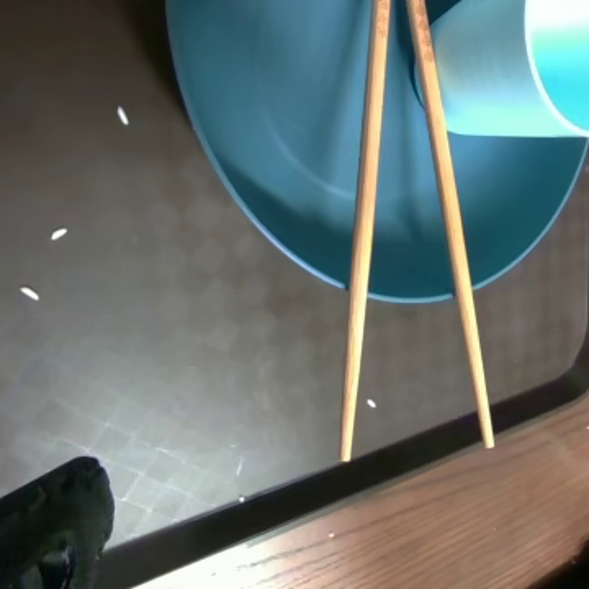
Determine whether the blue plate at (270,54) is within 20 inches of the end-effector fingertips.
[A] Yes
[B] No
[A] Yes
